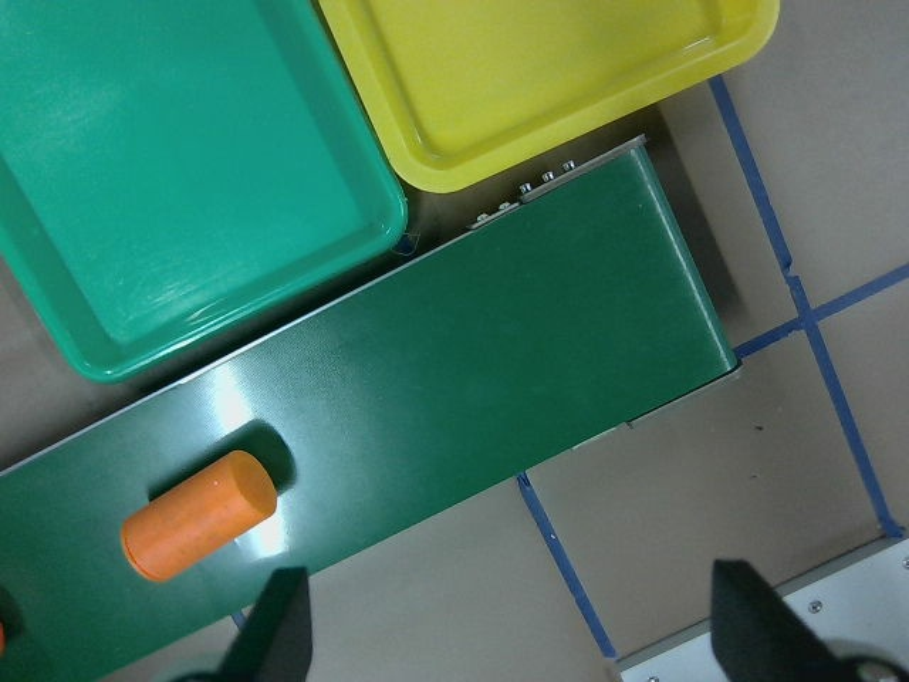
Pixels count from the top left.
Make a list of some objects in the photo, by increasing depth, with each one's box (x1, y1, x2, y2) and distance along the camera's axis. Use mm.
1. orange cylinder: [121, 450, 277, 581]; 392 mm
2. green conveyor belt: [0, 148, 736, 682]; 399 mm
3. yellow plastic tray: [321, 0, 778, 192]; 438 mm
4. green plastic tray: [0, 0, 406, 381]; 441 mm

